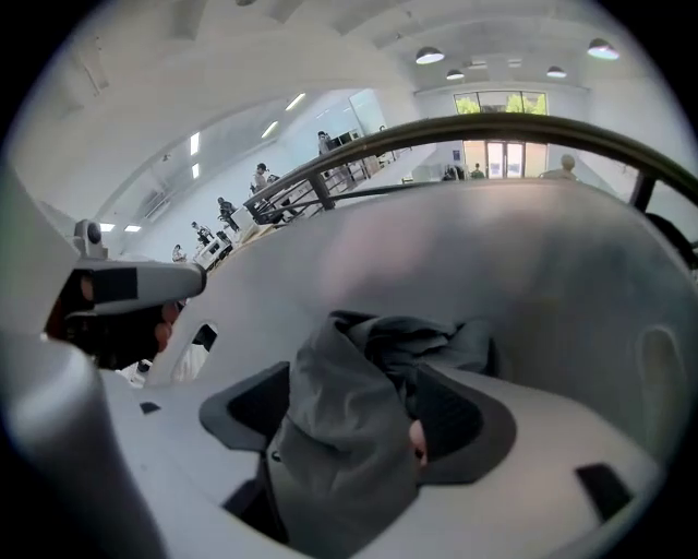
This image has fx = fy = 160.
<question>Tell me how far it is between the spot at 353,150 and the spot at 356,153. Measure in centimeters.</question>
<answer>1.7 centimeters</answer>
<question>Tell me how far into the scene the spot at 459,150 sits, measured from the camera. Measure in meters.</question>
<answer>4.409 meters</answer>
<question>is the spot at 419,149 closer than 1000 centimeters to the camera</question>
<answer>Yes</answer>
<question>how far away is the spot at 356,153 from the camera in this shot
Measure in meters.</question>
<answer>0.576 meters</answer>
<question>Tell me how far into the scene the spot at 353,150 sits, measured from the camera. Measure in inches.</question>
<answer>22.4 inches</answer>
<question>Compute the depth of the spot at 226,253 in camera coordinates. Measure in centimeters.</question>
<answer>128.9 centimeters</answer>
